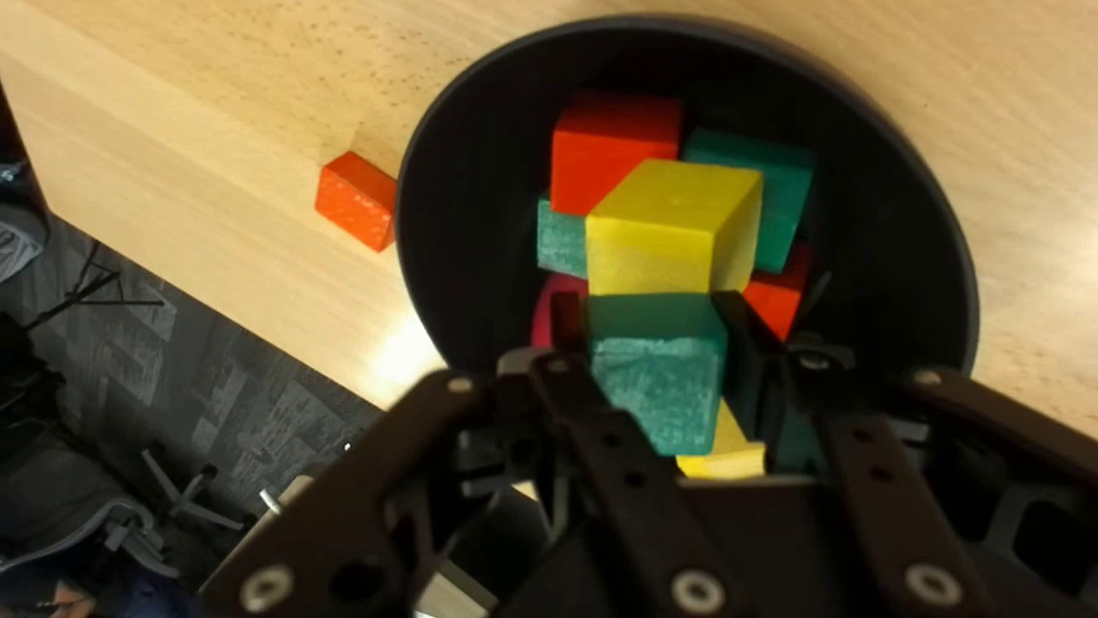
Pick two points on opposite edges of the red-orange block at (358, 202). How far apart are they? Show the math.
True size ≈ 3.1 cm
Opposite edges: (342, 227), (380, 170)
Apparent size = √((380 - 342)² + (227 - 170)²) = 69 px
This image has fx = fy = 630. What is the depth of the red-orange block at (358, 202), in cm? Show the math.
Distance from the camera = focal length · true size / apparent size = 630 · 3.1 / 69 = 28.3 cm
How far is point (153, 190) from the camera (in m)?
0.371
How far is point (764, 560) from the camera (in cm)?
8.0
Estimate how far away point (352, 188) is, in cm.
27.3
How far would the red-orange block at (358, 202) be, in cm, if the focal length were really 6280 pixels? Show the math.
Distance from the camera = focal length · true size / apparent size = 6280 · 3.1 / 69 = 282.1 cm
